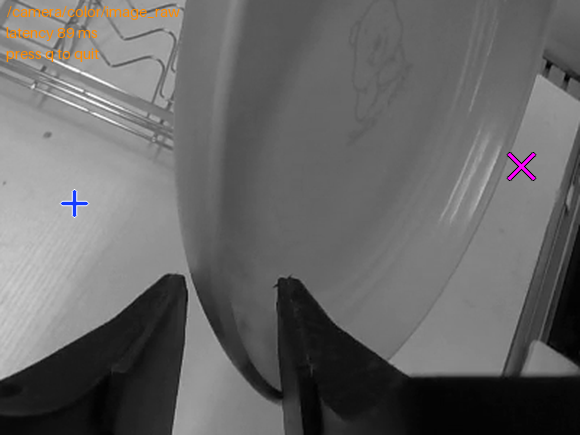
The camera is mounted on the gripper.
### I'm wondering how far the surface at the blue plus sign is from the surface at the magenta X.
0.479 m

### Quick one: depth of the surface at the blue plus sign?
0.466 m

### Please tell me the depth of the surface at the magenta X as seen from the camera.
0.652 m

